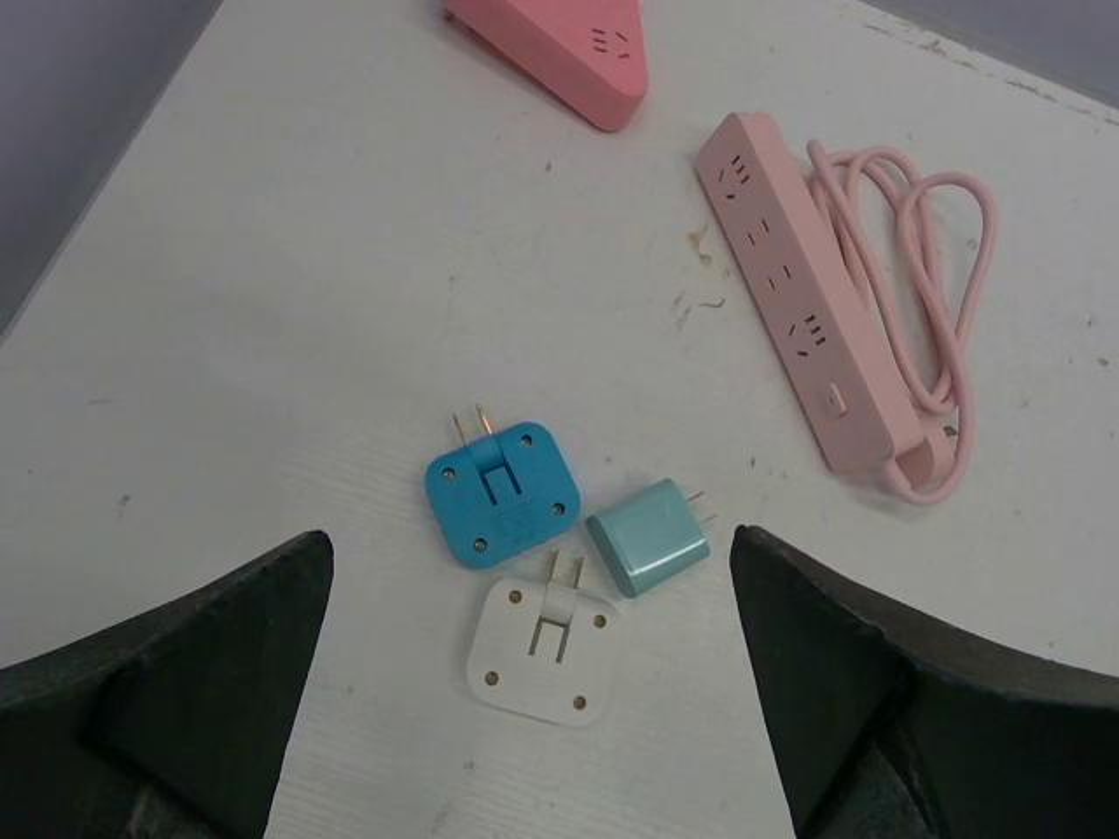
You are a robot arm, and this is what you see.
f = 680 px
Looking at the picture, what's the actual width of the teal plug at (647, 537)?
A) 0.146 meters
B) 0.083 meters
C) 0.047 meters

C

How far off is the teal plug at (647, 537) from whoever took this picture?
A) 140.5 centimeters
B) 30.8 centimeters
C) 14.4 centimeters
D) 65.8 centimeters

B

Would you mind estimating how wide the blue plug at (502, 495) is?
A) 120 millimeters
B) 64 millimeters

B

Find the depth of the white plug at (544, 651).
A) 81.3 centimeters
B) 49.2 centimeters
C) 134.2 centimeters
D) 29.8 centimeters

D

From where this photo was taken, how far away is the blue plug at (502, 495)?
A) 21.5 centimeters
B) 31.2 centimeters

B

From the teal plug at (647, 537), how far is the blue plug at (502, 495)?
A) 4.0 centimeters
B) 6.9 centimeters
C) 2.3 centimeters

B

